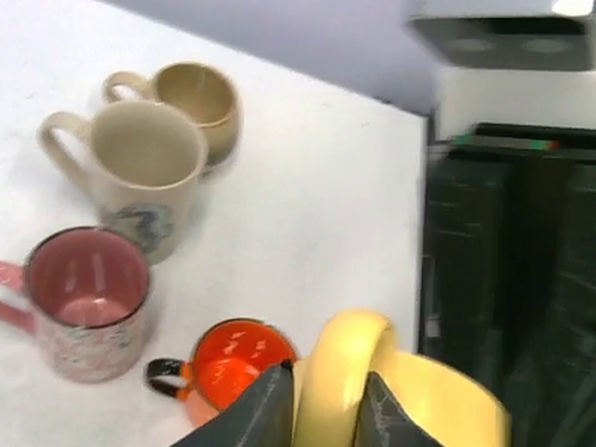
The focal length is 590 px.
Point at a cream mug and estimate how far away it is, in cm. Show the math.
Pixel: (145, 146)
Endpoints: (92, 199), (191, 121)
Span in pixels = sqrt((191 - 92)**2 + (199 - 121)**2) = 126 px
Real span ~ 10.5 cm
Distance from the camera = focal length * real span / span in pixels = 590 * 10.5 / 126 = 49.2 cm
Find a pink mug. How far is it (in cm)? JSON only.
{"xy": [82, 280], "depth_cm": 49.6}
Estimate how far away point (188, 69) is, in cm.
59.5
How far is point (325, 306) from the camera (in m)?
0.62
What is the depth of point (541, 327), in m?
0.17
